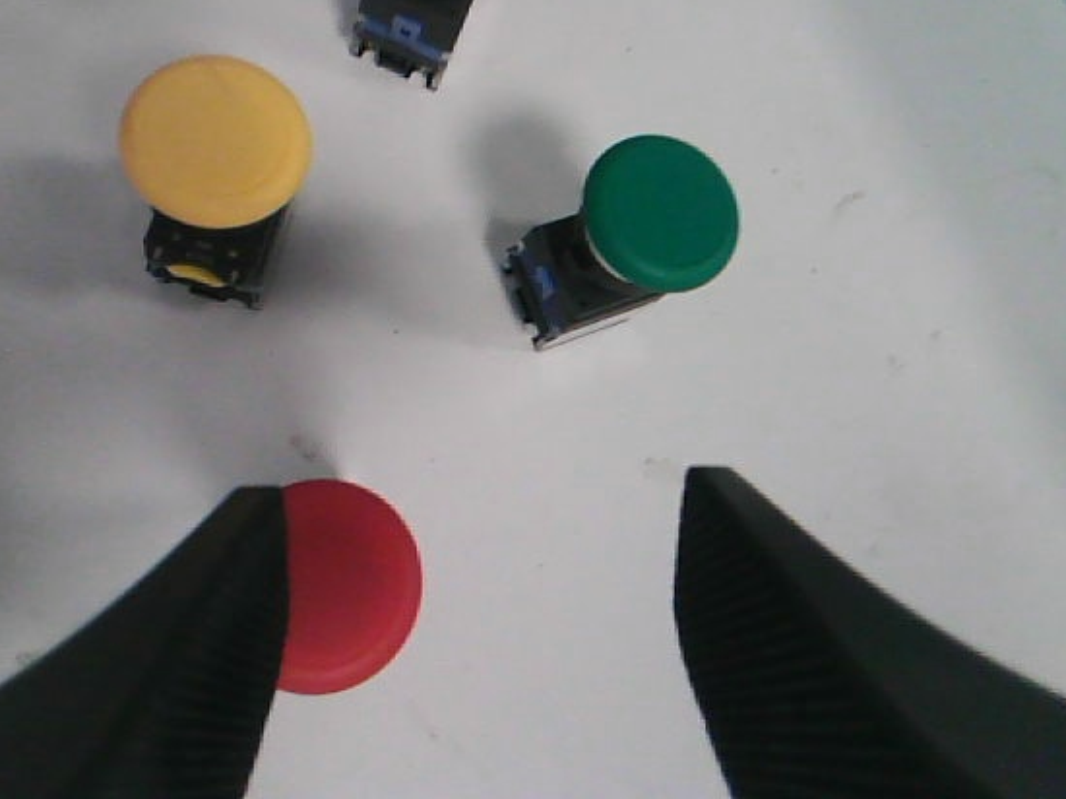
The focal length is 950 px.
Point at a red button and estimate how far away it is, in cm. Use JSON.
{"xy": [347, 588], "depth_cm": 19.7}
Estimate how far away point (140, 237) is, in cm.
27.1
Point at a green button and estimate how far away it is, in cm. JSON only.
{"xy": [661, 216], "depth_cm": 22.1}
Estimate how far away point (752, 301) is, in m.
0.311
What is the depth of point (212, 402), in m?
0.264
